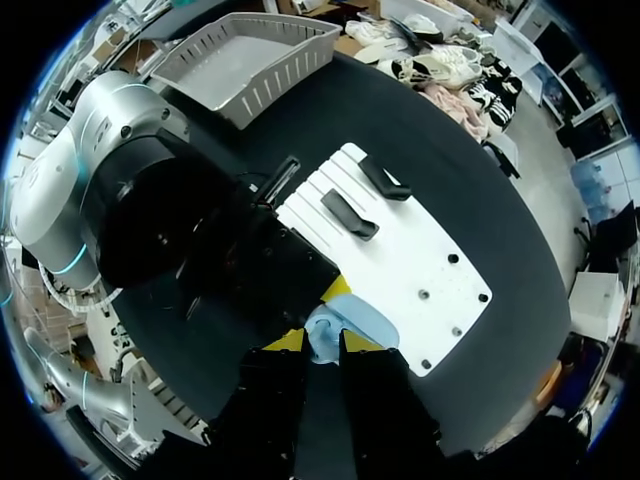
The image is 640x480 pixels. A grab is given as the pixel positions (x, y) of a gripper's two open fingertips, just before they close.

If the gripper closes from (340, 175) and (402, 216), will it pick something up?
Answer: No

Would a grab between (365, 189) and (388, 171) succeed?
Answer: Yes

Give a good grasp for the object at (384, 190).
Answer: [[369, 194], [392, 172]]

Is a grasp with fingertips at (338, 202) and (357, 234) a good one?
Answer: No

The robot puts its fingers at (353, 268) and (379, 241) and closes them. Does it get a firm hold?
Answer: No

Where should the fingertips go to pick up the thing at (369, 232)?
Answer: [[334, 231], [360, 205]]

